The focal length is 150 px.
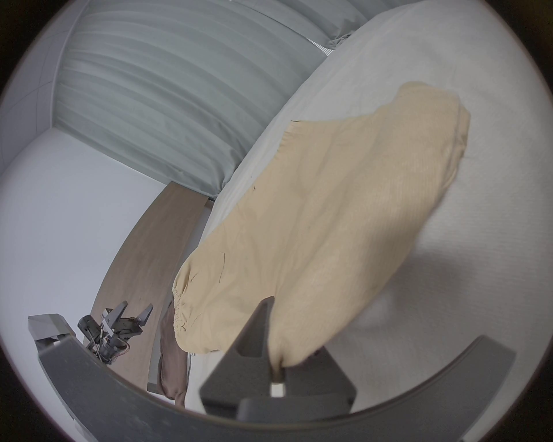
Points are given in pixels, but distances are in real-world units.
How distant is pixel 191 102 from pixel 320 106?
1.058m

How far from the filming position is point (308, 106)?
0.305m

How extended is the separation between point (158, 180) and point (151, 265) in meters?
0.831

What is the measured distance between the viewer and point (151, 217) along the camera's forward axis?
0.892m

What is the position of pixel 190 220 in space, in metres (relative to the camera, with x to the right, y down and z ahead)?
(-0.668, -0.006, 1.079)

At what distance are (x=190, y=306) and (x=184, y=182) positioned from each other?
3.918 feet

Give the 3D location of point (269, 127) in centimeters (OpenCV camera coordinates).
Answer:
(-3.4, -52.4, 75.0)

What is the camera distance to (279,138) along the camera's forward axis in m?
0.412

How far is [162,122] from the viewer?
2.703 feet

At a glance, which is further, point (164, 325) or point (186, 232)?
point (186, 232)

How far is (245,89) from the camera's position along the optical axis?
75.3cm

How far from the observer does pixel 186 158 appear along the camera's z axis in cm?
106.9

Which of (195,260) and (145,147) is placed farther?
(145,147)

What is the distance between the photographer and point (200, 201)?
1237 millimetres

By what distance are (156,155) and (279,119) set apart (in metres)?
1.117

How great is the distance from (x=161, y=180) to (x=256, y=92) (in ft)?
3.578

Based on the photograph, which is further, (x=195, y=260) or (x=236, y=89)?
(x=236, y=89)

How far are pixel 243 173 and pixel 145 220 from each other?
0.829m

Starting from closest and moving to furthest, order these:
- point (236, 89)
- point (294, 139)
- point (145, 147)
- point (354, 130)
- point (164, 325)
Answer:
point (354, 130) < point (294, 139) < point (164, 325) < point (236, 89) < point (145, 147)

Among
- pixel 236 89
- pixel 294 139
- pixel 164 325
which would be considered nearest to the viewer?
pixel 294 139

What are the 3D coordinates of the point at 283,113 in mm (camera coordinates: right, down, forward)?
(35, -505, 605)

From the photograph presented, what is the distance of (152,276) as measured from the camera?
2.290 ft

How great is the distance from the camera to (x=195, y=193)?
4.110 feet
